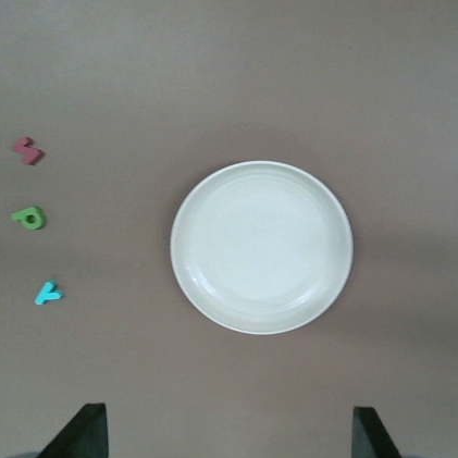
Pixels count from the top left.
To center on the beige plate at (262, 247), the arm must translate right.
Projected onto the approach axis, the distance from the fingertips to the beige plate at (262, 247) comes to 33 centimeters.
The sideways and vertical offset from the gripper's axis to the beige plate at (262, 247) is 2 centimeters right and 4 centimeters up.
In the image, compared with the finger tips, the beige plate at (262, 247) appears higher.
